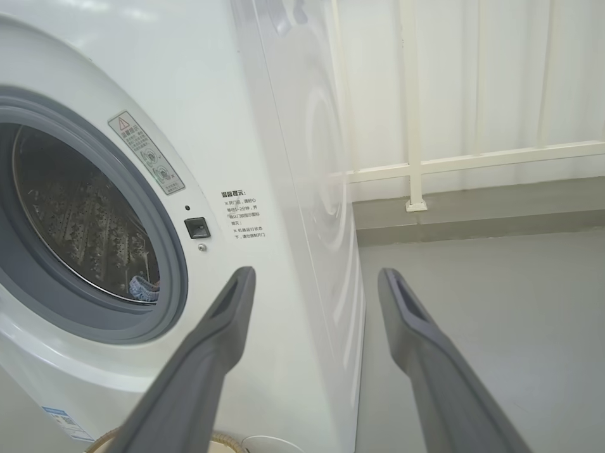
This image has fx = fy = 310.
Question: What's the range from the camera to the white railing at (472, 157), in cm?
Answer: 107.8

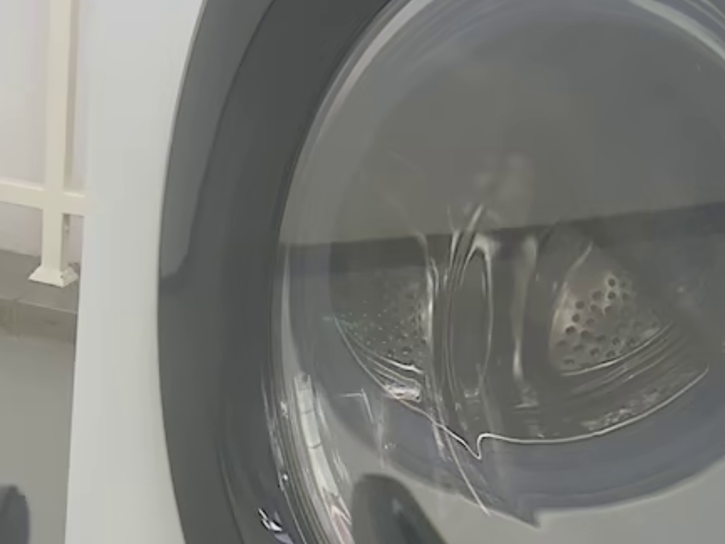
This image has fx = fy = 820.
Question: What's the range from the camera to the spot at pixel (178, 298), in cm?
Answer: 49.9

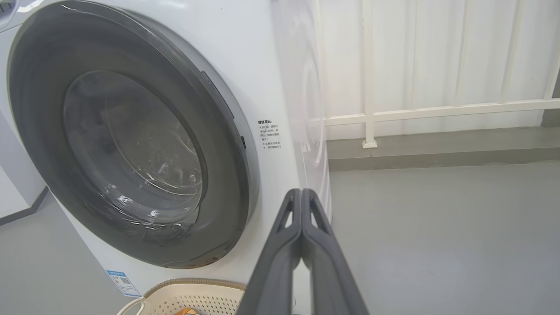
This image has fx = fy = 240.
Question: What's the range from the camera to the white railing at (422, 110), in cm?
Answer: 115.7

